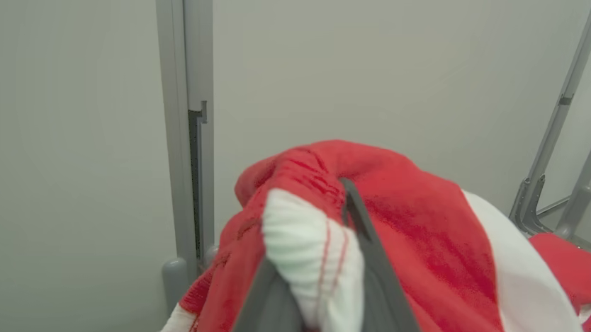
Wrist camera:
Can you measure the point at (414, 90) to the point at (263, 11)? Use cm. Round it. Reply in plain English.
The Euclidean distance from the point at (414, 90) to the point at (263, 11) measures 34 centimetres.
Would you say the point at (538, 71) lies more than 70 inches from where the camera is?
No.
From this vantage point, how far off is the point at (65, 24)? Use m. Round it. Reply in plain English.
The camera is separated from the point at (65, 24) by 0.41 metres.
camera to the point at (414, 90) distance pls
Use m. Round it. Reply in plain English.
From the lens, the point at (414, 90) is about 0.68 metres away.
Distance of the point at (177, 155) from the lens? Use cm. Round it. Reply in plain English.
From the viewpoint of this photo, the point at (177, 155) is 54 centimetres away.
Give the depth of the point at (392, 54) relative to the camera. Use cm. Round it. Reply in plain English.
From the viewpoint of this photo, the point at (392, 54) is 63 centimetres away.
